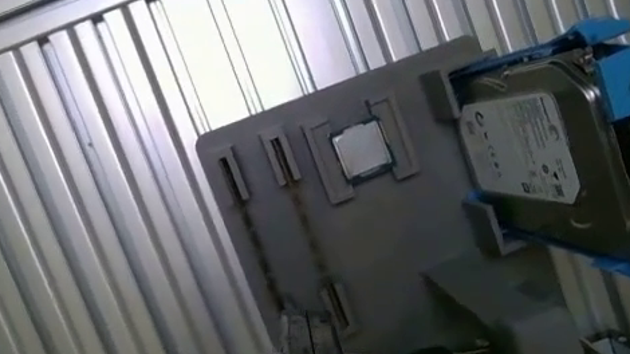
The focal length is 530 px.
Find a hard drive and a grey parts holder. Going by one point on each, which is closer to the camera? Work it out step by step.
Hard drive: at (559, 148), depth ≈ 25.3 cm
Grey parts holder: at (342, 185), depth ≈ 35.5 cm
Comparison: 25.3 < 35.5
Closer: hard drive
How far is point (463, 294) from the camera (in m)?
0.31
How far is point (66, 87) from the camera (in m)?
0.36
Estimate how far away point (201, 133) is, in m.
0.36
